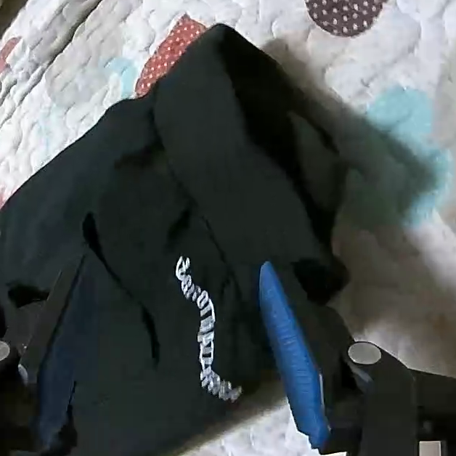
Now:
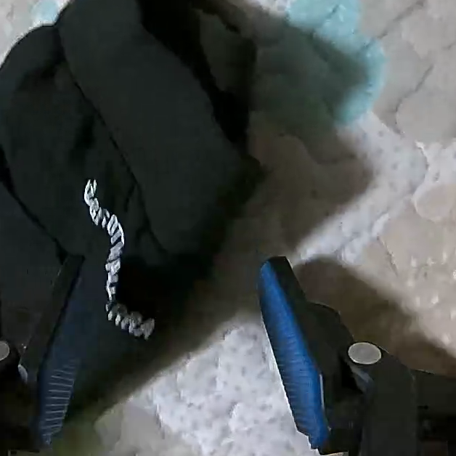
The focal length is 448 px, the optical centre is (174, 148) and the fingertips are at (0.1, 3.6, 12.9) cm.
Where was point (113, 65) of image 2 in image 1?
[213, 163]
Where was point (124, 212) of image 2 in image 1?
[220, 294]
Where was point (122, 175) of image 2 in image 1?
[216, 259]
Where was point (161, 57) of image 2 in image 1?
[261, 164]
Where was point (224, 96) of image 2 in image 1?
[318, 209]
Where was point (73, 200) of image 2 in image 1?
[164, 274]
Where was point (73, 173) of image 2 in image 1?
[166, 249]
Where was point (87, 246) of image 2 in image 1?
[176, 315]
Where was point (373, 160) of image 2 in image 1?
[434, 257]
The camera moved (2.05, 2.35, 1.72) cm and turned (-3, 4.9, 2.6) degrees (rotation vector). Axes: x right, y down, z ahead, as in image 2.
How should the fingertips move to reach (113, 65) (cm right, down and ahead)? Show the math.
Match in image 1: (213, 163)
Lens distortion: small
Corrected for the turn = (213, 163) rotated by (3, -4.9, -2.6) degrees = (175, 139)
Disparity in y = 139 - 65 = 74 px
Pixels from centre = 139 - 148 = -9 px
Depth = (focal length × move down - pixels from centre × move ahead) / disparity = (448 × 2.35 - (-9) × 1.72) / 74 = (1052.8 - (-15.48)) / 74 = 1068.28 / 74 = 14.4 cm
Right of the camera = (x - centre x) × depth / focal length = (113 - 174) × 14.4 / 448 = -2.0 cm
Down from the camera = (y - centre y) × depth / focal length = (65 - 148) × 14.4 / 448 = -2.7 cm
Offset = (right, down, depth) - fingertips = (-2.0, -2.7, 14.4) - (0.1, 3.6, 12.9) = (-2.1, -6.3, 1.5) cm
Between the fingers? no
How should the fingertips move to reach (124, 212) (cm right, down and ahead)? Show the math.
Match in image 1: (220, 294)
Lens distortion: small
Corrected for the turn = (220, 294) rotated by (3, -4.9, -2.6) degrees = (187, 266)
Disparity in x = 187 - 124 = 63 px
Pixels from centre = 187 - 174 = 13 px
Depth = (focal length × move right - pixels from centre × move ahead) / disparity = (448 × 2.05 - 13 × 1.72) / 63 = (918.4 - 22.36) / 63 = 896.04 / 63 = 14.2 cm
Right of the camera = (x - centre x) × depth / focal length = (124 - 174) × 14.2 / 448 = -1.6 cm
Down from the camera = (y - centre y) × depth / focal length = (212 - 148) × 14.2 / 448 = 2.0 cm
Offset = (right, down, depth) - fingertips = (-1.6, 2.0, 14.2) - (0.1, 3.6, 12.9) = (-1.7, -1.6, 1.3) cm
Between the fingers? no
